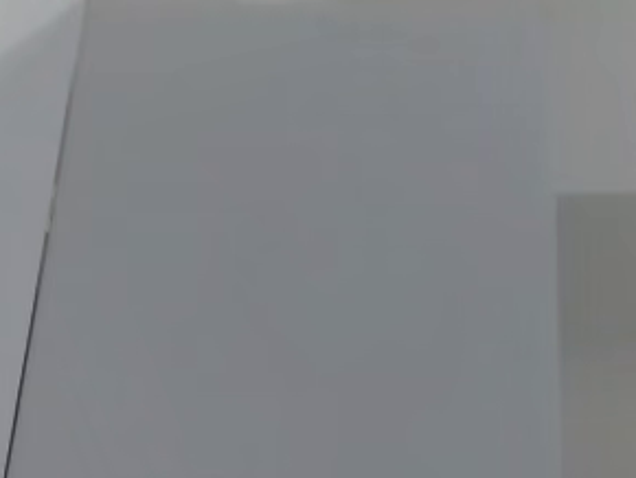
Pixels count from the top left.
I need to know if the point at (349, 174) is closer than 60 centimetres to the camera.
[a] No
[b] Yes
[a]
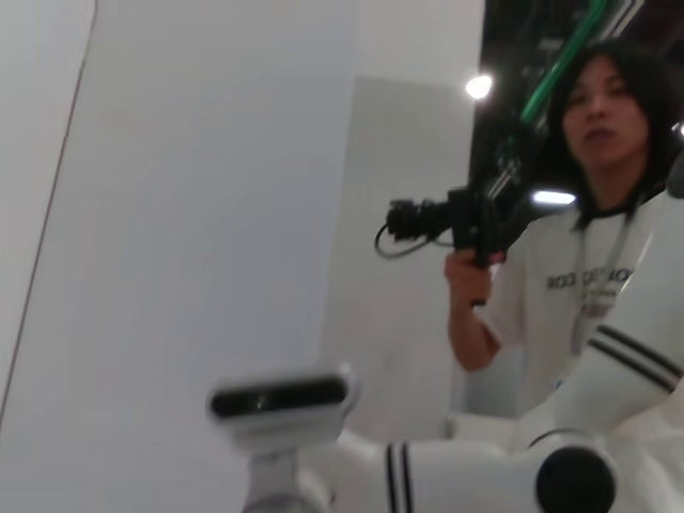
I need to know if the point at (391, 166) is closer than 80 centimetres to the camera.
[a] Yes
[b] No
[b]
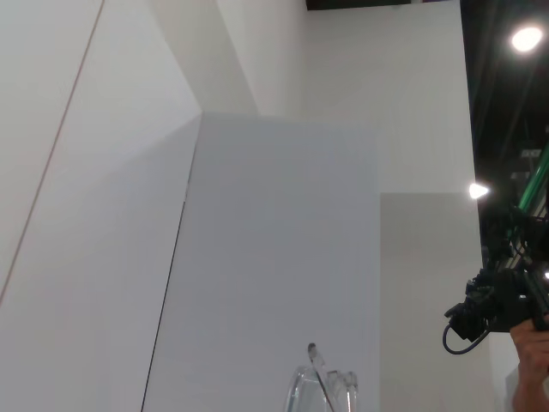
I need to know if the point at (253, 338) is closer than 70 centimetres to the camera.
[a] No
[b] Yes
[a]
